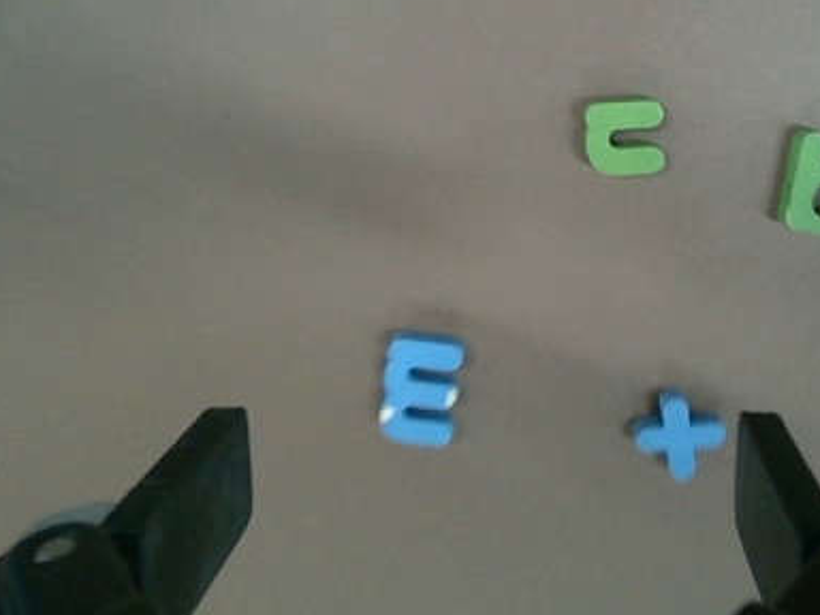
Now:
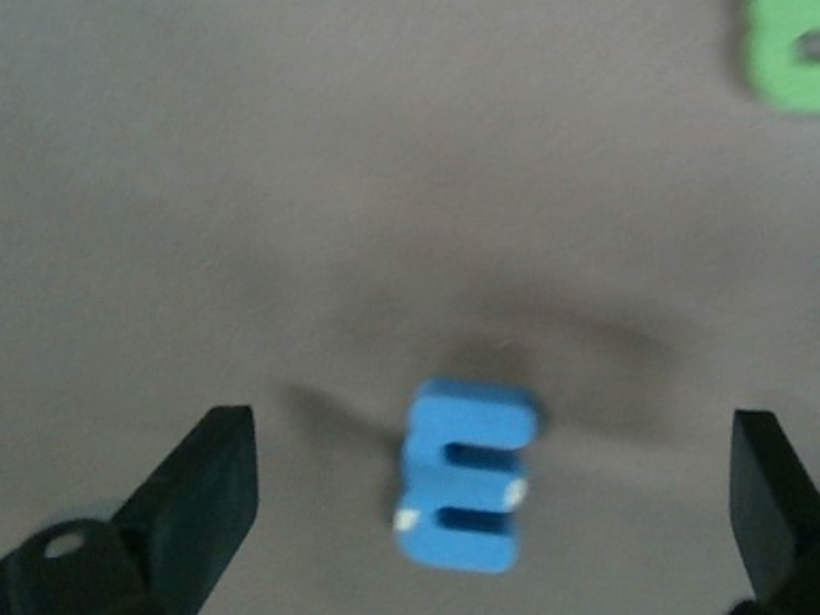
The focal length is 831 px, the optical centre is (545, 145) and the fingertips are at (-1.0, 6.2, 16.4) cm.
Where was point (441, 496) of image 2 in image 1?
[406, 400]
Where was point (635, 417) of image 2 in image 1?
[526, 353]
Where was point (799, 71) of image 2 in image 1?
[613, 151]
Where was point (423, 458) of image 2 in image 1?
[396, 377]
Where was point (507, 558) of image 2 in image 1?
[447, 437]
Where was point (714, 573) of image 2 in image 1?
[575, 449]
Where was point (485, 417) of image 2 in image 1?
[434, 352]
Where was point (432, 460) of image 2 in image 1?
[401, 378]
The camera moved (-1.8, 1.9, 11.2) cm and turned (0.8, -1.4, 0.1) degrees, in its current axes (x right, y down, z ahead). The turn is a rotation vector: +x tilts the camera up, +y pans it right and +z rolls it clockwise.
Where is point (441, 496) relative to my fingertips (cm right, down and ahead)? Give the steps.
Match in image 1: (406, 400)
Lens distortion: small
Without the rotation = (406, 400) rotated by (-0.8, 1.4, -0.1) degrees = (427, 412)
Parallax in y = 412 - 496 = -84 px
Pixels from centre = 412 - 145 = 267 px
Depth = (focal length * move down - pixels from centre * move ahead) / parallax = (831 * 1.9 - 267 * 11.2) / (-84) = (1578.9 - 2990.4) / (-84) = -1411.5 / (-84) = 16.8 cm
Right of the camera = (x - centre x) * depth / focal length = (441 - 545) * 16.8 / 831 = -2.1 cm
Down from the camera = (y - centre y) * depth / focal length = (496 - 145) * 16.8 / 831 = 7.1 cm
Offset = (right, down, depth) - fingertips = (-2.1, 7.1, 16.8) - (-1.0, 6.2, 16.4) = (-1.1, 0.9, 0.4) cm
Between the fingers? yes
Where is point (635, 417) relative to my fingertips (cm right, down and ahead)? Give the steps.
Match in image 1: (526, 353)
Lens distortion: small
Without the rotation = (526, 353) rotated by (-0.8, 1.4, -0.1) degrees = (547, 365)
Parallax in x = 547 - 635 = -88 px
Pixels from centre = 547 - 545 = 2 px
Depth = (focal length * move right - pixels from centre * move ahead) / parallax = (831 * (-1.8) - 2 * 11.2) / (-88) = (-1495.8 - 22.4) / (-88) = -1518.2 / (-88) = 17.3 cm
Right of the camera = (x - centre x) * depth / focal length = (635 - 545) * 17.3 / 831 = 1.9 cm
Down from the camera = (y - centre y) * depth / focal length = (417 - 145) * 17.3 / 831 = 5.7 cm
Offset = (right, down, depth) - fingertips = (1.9, 5.7, 17.3) - (-1.0, 6.2, 16.4) = (2.9, -0.5, 0.9) cm
Between the fingers? maybe
